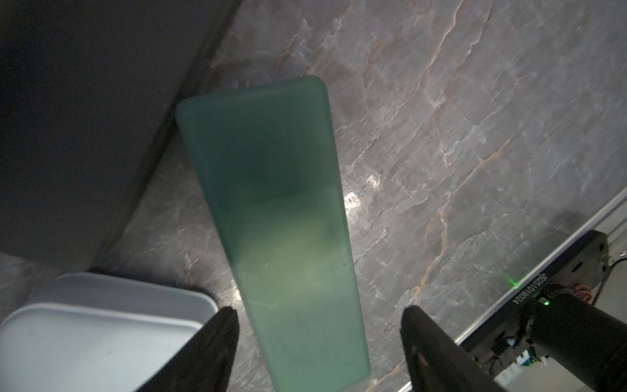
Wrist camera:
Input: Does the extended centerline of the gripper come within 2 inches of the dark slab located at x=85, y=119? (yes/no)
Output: no
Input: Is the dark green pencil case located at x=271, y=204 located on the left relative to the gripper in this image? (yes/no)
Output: yes
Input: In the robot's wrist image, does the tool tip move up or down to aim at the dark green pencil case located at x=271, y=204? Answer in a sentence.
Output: To line up on the dark green pencil case located at x=271, y=204, the camera view shows the gripper should go up.
